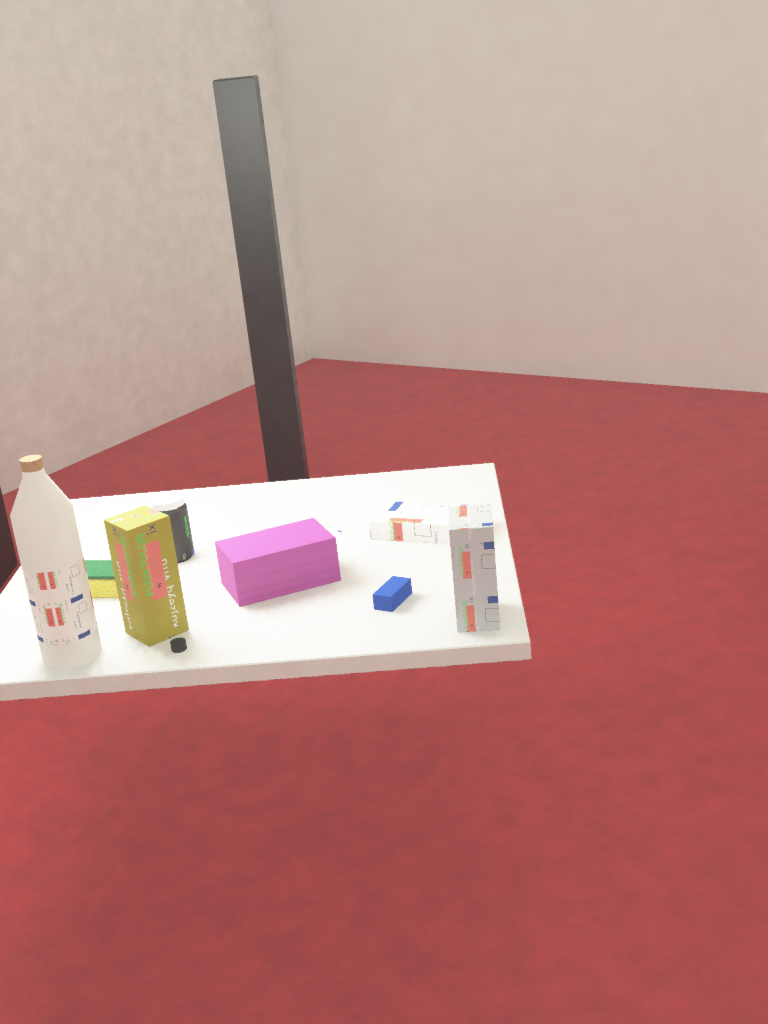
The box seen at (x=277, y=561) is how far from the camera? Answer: 1.9m
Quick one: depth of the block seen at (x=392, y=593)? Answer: 1.9m
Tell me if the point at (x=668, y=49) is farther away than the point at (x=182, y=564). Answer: yes
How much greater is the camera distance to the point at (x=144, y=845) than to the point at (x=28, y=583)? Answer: 0.6m
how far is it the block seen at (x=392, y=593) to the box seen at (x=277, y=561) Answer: 0.2m
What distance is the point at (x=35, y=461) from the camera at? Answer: 1.7m
